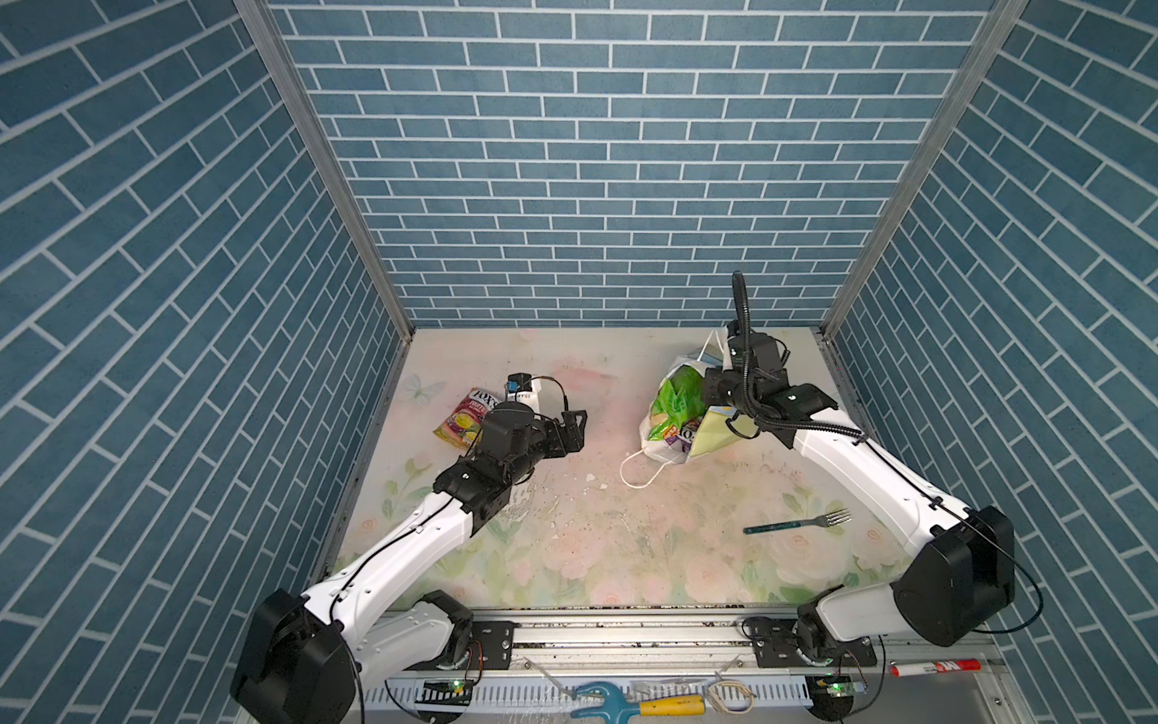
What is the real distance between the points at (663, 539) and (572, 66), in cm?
89.6
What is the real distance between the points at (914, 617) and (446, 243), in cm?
108.8
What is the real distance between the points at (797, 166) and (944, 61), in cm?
27.4
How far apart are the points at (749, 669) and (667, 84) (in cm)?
102.7
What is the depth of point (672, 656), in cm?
74.4
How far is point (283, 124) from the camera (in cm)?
82.4
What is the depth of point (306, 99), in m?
0.828
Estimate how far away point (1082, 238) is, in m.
0.614
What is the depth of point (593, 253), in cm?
109.7
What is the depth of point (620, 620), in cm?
78.9
